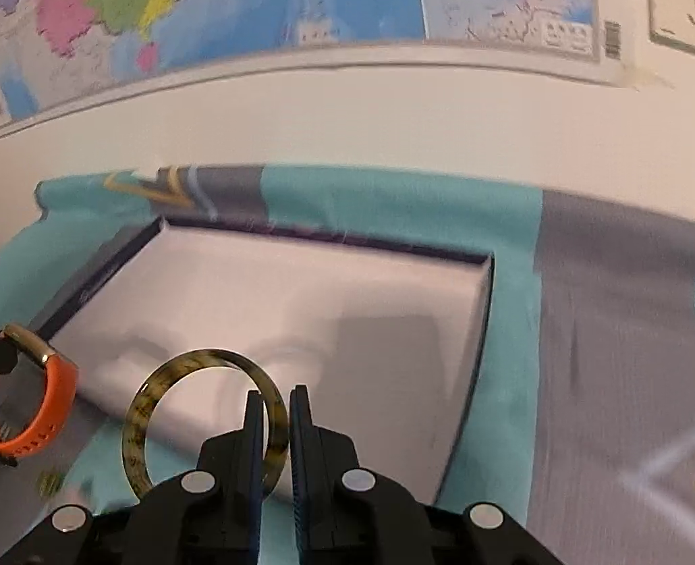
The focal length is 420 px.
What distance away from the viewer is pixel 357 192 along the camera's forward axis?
1.178 ft

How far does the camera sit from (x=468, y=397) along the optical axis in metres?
0.191

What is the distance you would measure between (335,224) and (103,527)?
34.0cm

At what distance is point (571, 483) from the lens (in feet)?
0.564

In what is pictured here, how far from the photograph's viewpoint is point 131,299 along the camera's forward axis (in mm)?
317

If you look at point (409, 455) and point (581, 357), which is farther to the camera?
point (581, 357)

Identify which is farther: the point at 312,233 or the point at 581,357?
the point at 312,233

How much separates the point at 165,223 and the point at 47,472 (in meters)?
0.252

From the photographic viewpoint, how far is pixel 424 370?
0.240 m

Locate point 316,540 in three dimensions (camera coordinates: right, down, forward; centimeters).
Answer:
(-0.4, 4.8, 6.6)

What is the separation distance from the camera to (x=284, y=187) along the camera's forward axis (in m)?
0.380

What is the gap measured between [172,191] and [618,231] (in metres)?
0.451

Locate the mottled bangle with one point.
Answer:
[150,408]

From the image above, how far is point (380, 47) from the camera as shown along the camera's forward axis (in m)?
0.290

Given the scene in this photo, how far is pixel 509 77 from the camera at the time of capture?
0.893 ft

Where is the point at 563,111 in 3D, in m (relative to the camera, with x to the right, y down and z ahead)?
(0.173, -0.131, 0.271)

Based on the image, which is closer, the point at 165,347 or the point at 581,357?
the point at 581,357

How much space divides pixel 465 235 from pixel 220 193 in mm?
246
